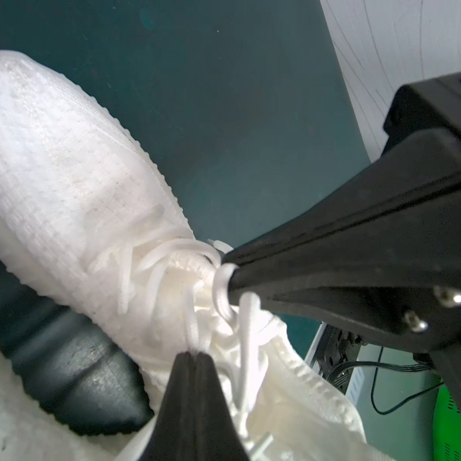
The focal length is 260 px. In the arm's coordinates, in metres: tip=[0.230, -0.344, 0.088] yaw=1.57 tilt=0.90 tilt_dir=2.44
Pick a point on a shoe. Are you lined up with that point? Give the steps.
Shoe: pixel (74, 210)
Going straight down, the gripper lands at: (170, 358)
Error right in the picture: about -0.037 m
Error up in the picture: about 0.057 m
Picture right, in the arm's axes = (cos(yaw), sin(yaw)) = (cos(1.57), sin(1.57)) = (0.001, 1.000)
Picture up, in the arm's axes = (-sin(yaw), cos(yaw)) = (-1.000, 0.001)
Move = error right * picture right + error up * picture up = -0.037 * (0.001, 1.000) + 0.057 * (-1.000, 0.001) = (-0.057, -0.037) m
New position = tip + move = (0.230, -0.344) + (-0.057, -0.037) = (0.173, -0.381) m
Distance to move = sqrt((-0.057)^2 + (-0.037)^2) = 0.068 m
Lined up (within 0.02 m)? 0.068 >= 0.02, so no
